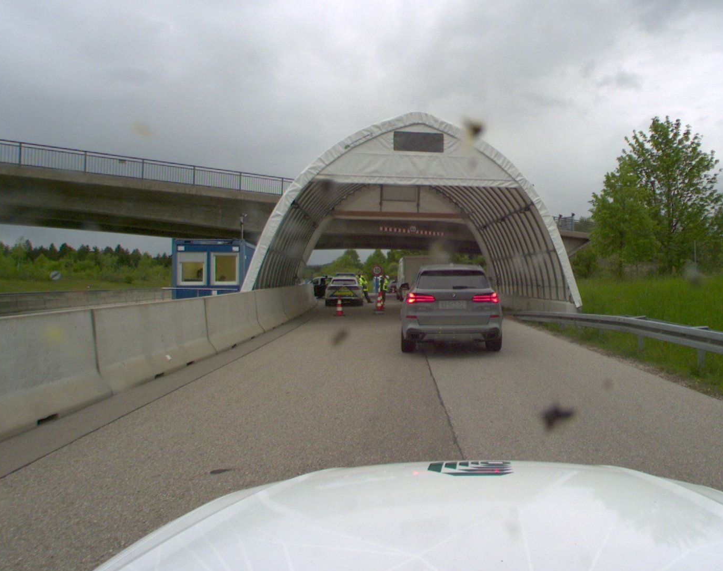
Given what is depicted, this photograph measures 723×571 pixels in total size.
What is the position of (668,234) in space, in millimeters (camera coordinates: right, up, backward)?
(20028, 3227, -29727)

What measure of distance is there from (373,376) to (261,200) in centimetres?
2625

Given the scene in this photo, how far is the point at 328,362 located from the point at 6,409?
4.31m

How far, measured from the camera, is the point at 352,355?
32.3 feet

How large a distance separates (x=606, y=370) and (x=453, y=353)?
2.98m

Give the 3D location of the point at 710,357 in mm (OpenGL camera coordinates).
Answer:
(5628, -1161, -7278)

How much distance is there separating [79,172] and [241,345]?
21.2m

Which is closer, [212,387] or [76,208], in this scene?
[212,387]

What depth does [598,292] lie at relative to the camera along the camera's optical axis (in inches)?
649

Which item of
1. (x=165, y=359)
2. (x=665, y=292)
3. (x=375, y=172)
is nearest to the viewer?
(x=165, y=359)

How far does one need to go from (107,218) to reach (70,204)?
5394 mm

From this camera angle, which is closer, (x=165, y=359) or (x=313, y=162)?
(x=165, y=359)

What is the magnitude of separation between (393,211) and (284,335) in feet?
45.7

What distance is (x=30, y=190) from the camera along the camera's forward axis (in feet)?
97.7

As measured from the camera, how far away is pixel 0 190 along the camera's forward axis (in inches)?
1153

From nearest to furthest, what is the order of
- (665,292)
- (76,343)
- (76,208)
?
1. (76,343)
2. (665,292)
3. (76,208)

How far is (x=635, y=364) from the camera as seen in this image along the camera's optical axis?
7886mm

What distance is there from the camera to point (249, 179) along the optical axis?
32.3 metres

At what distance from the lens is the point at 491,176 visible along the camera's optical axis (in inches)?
631

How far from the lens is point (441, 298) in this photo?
30.0 ft

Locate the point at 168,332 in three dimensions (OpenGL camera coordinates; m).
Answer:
(-3.09, -0.77, -9.41)

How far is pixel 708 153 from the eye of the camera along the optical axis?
2711cm

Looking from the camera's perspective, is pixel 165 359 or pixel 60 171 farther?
pixel 60 171
